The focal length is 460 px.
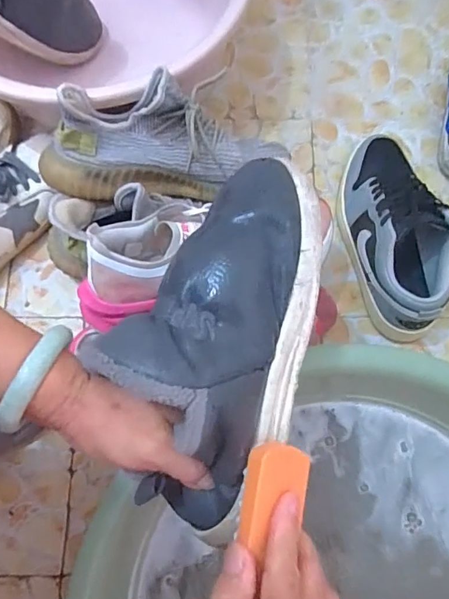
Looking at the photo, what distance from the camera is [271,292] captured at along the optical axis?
299 mm

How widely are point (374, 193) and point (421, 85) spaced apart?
0.787 ft

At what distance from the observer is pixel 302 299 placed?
304 mm

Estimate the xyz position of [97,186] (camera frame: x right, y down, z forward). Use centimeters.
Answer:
(-14.0, -12.4, 52.3)

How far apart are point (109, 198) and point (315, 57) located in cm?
39.8

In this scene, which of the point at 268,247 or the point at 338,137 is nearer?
the point at 268,247

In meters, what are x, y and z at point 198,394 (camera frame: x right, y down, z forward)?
(-0.015, 0.055, 0.264)

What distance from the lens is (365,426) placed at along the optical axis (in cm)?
44.2

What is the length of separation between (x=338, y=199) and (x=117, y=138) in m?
0.286

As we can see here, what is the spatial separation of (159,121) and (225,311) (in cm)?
32.6

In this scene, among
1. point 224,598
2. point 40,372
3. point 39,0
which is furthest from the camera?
point 39,0

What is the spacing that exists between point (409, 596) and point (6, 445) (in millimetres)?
458

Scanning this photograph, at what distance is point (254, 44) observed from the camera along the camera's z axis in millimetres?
705

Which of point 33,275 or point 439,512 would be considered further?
point 33,275

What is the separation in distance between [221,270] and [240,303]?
0.083 feet

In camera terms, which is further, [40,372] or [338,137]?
[338,137]

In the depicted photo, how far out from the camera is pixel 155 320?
0.293 meters

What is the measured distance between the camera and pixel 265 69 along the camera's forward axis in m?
0.701

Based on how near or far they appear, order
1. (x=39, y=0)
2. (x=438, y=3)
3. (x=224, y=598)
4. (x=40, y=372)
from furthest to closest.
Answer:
(x=438, y=3) → (x=39, y=0) → (x=40, y=372) → (x=224, y=598)

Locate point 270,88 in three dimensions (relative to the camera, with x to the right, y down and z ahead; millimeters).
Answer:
(69, -310, 694)

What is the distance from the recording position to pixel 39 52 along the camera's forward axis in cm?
63.3

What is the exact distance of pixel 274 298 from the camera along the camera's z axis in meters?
0.299

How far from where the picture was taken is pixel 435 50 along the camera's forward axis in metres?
0.692
